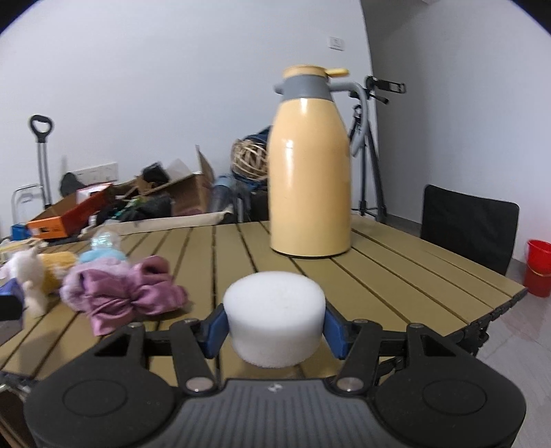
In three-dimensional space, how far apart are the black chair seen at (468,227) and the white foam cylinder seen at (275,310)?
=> 23.4 in
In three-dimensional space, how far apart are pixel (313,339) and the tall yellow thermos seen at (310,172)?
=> 11.4 in
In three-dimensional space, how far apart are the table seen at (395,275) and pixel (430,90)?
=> 98.8 in
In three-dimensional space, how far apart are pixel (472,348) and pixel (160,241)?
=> 30.0 in
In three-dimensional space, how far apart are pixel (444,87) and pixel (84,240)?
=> 108.6 in
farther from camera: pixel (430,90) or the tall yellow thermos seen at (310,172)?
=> Pixel (430,90)
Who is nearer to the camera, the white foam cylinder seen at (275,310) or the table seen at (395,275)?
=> The white foam cylinder
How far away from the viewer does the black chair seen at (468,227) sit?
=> 19.1 in
